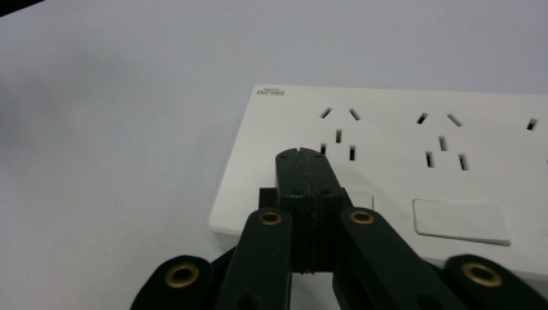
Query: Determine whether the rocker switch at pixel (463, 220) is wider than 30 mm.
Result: No.
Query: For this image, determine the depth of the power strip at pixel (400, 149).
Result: About 12.0 cm.
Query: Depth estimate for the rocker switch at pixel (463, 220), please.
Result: About 9.9 cm.
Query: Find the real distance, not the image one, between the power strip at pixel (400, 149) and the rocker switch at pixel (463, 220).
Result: About 3.6 cm.
